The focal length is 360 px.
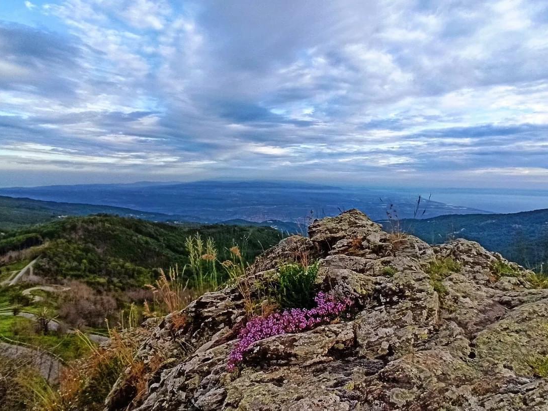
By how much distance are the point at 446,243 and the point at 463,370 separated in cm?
470

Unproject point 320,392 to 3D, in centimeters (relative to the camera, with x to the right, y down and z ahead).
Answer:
(46, 181, 343)

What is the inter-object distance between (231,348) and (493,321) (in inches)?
136

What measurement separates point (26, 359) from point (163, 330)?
8.83 metres

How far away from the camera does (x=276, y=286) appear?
5.67 meters

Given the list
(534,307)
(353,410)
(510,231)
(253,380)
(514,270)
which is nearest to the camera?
(353,410)

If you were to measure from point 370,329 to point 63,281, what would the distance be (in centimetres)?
8802

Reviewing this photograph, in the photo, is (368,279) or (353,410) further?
(368,279)

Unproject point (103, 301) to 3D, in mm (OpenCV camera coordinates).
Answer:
(-30513, 17488, 68086)

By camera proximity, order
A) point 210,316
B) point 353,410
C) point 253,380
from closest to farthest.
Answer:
point 353,410 → point 253,380 → point 210,316

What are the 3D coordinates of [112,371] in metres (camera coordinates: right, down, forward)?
(-2.53, 2.63, 5.93)

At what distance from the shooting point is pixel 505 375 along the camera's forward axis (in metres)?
3.36

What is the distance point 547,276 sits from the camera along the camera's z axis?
673 centimetres

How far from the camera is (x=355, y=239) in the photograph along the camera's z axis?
26.8 feet

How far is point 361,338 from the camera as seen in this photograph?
14.2ft

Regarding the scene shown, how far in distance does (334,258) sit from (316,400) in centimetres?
364

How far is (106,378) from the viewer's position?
5833 mm

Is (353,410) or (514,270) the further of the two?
(514,270)

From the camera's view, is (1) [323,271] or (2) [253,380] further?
(1) [323,271]

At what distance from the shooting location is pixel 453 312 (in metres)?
4.80

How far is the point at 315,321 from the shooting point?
471 cm

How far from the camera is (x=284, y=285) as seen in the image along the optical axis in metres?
5.38

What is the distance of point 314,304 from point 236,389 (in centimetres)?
180
